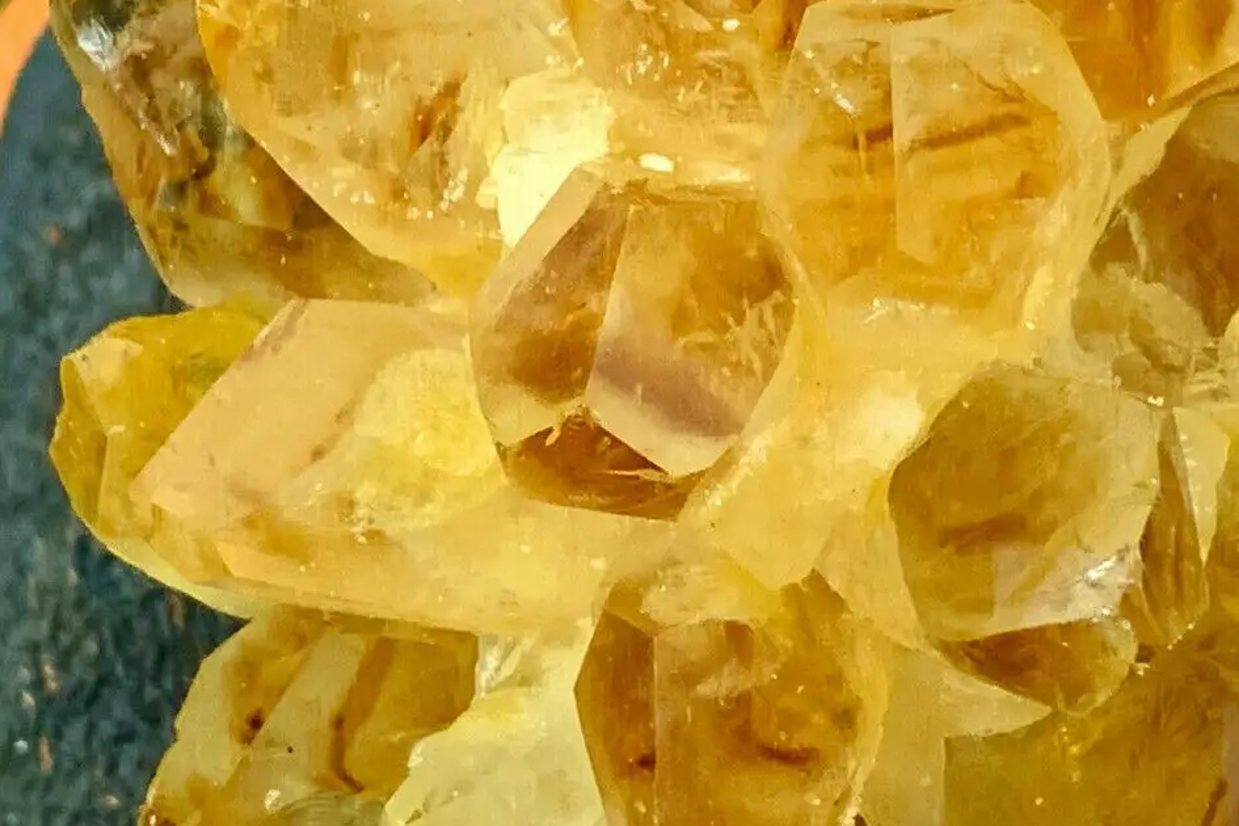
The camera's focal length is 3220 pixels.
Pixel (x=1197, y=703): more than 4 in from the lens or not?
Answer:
Yep.
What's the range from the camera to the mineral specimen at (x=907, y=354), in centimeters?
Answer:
18.8 cm.
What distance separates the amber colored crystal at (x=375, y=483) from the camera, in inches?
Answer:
7.5 in.
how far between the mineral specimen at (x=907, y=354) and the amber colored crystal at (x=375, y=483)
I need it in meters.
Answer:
0.033 m.
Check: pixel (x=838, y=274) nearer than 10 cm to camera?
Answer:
Nope.
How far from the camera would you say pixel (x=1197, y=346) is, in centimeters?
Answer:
19.2 cm.
